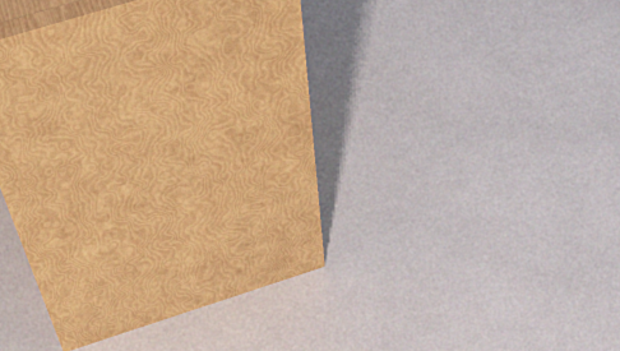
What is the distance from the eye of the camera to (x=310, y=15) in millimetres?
1047

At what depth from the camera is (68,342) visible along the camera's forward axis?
826 mm

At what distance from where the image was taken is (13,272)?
2.893ft

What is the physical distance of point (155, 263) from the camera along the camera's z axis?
2.625ft

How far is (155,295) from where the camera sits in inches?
32.42

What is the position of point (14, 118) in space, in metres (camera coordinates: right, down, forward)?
(-0.163, -0.032, 0.671)

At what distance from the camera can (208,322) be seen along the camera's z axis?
0.842m

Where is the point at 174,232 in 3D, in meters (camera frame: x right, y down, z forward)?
(-0.088, 0.037, 0.785)

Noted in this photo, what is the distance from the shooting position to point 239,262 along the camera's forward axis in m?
0.830

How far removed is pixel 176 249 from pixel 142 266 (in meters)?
0.025

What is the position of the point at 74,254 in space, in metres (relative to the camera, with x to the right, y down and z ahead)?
(-0.148, 0.050, 0.767)

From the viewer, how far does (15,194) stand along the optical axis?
712 mm

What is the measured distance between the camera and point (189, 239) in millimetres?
795
